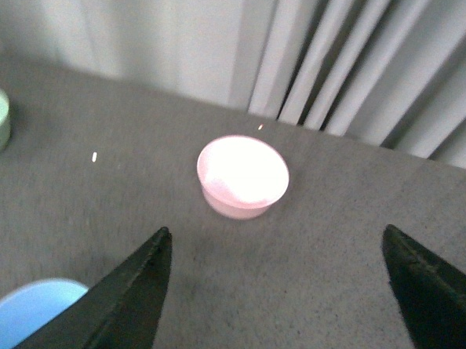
For the blue cup at 39,301, what's the left/right correction for the gripper? Reply in plain English.
Just about 16.4 cm left.
How far forward, along the gripper's axis, is the blue cup at 39,301 from the tips of the jaws? Reply in plain English.
That'd be 7.0 cm.
In the picture from the camera on the wrist, what's the up/down difference between the blue cup at 39,301 and the gripper's direction line? Reply in plain English.
13.2 cm down.
